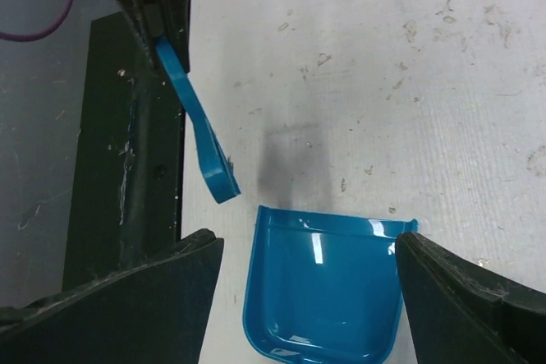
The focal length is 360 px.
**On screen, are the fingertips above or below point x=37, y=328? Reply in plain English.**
In the image, the fingertips are above point x=37, y=328.

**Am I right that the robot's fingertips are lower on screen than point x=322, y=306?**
No.

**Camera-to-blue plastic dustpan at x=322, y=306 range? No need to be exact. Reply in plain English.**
Roughly 28 cm.

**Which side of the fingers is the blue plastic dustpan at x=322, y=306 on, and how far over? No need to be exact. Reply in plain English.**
For the blue plastic dustpan at x=322, y=306: 1 cm to the right.

